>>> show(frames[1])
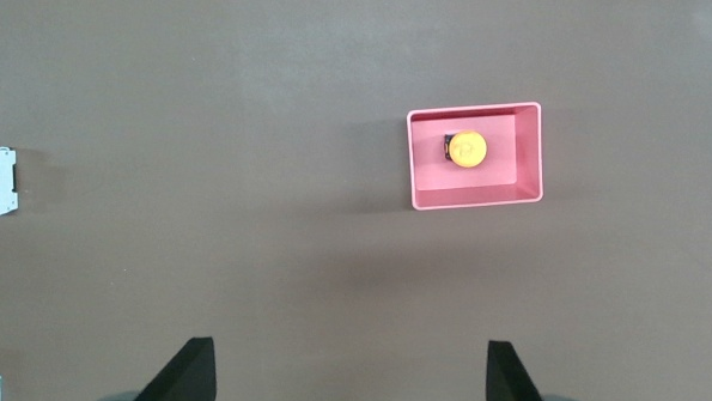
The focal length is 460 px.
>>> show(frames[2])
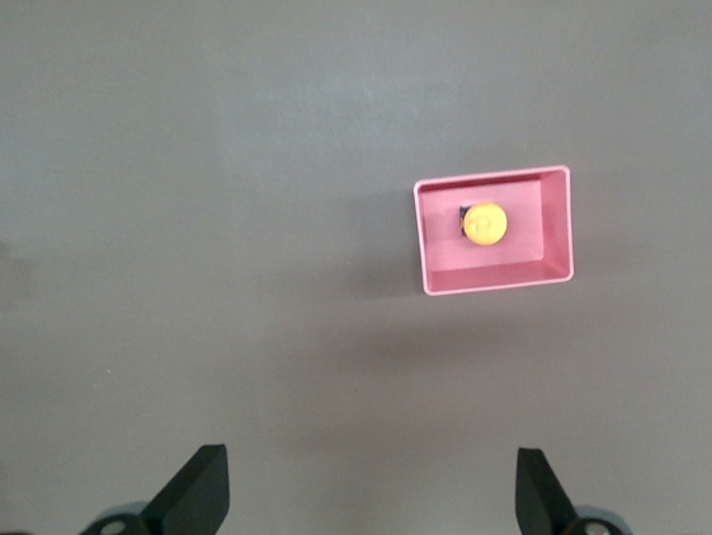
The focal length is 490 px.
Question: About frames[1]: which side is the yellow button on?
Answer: right

